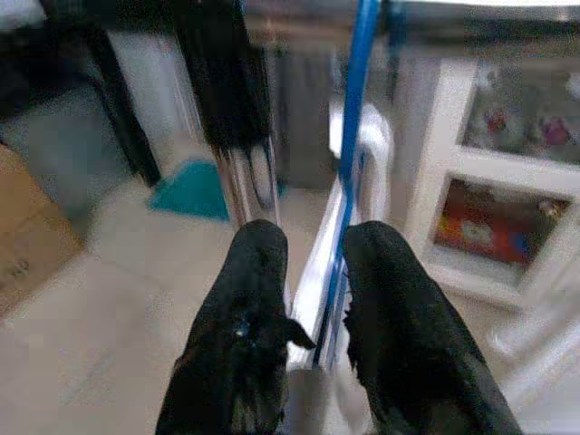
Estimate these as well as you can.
1. What depth would a depth sensor at the camera report for point x=494, y=289? Answer in cm. Round it.
90 cm
2. Which is nearer to us in this shot, point x=534, y=275 or point x=493, y=90?
Point x=493, y=90
3. Let me check the distance from point x=416, y=193 to point x=534, y=235. Answer in cm. Round it.
32 cm
4. Work out how far point x=502, y=119 is from the camera's viewpoint. Answer in cm. Round it.
72 cm
5. What's the camera's distance to point x=416, y=193? Answer in cm. Round it.
82 cm
6. how far apart point x=534, y=275 and point x=507, y=207
Answer in cm. Round it.
18 cm
7. please estimate depth for point x=507, y=207
Answer in cm. Round it.
81 cm
